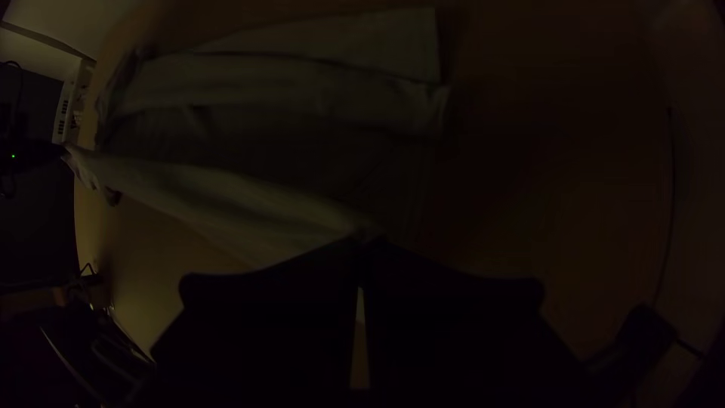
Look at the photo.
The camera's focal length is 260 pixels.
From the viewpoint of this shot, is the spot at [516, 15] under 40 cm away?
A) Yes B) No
A)
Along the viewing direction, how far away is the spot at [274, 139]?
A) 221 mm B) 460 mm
A)
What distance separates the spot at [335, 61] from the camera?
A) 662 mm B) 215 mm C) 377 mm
B)
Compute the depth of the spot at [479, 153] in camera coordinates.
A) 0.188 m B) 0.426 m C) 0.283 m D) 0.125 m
A)
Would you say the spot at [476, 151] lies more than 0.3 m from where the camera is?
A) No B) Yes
A)
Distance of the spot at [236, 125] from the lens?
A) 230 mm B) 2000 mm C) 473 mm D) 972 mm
A)
